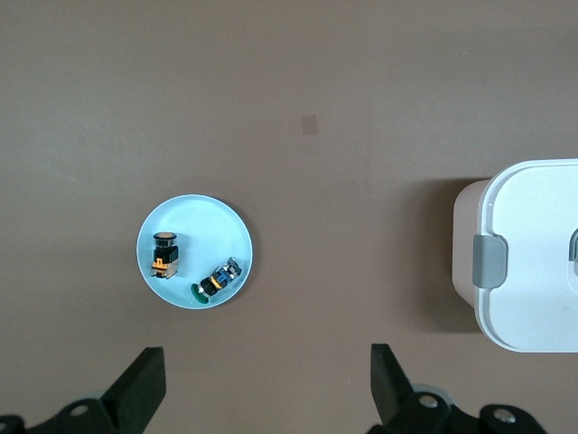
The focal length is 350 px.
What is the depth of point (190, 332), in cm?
58.8
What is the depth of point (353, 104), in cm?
54.5
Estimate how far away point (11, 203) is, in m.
0.57
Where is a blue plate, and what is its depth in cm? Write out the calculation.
Pixel: (209, 230)
Edges: (136, 251), (252, 251)
Span in the image = 252 − 136 = 116 px
Physical span ≈ 18.6 cm
Distance from the camera = focal length × physical span ÷ span in the image = 350 × 18.6 ÷ 116 = 56.1 cm
